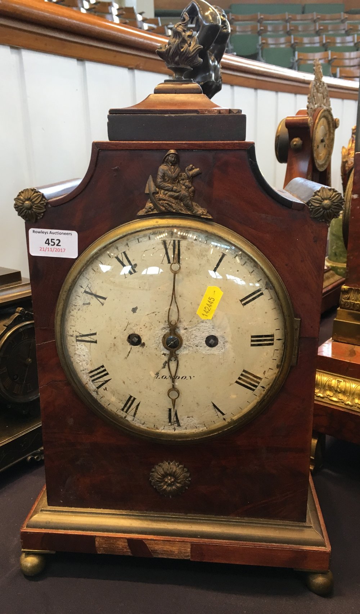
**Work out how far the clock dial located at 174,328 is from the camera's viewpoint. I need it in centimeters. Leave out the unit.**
57.9

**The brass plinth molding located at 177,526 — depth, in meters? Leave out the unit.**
0.621

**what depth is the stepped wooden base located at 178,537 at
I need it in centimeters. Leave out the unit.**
61.6

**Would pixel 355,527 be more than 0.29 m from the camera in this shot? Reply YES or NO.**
YES.

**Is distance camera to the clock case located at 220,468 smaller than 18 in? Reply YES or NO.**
NO.

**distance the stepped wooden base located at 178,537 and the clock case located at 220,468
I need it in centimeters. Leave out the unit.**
7.2

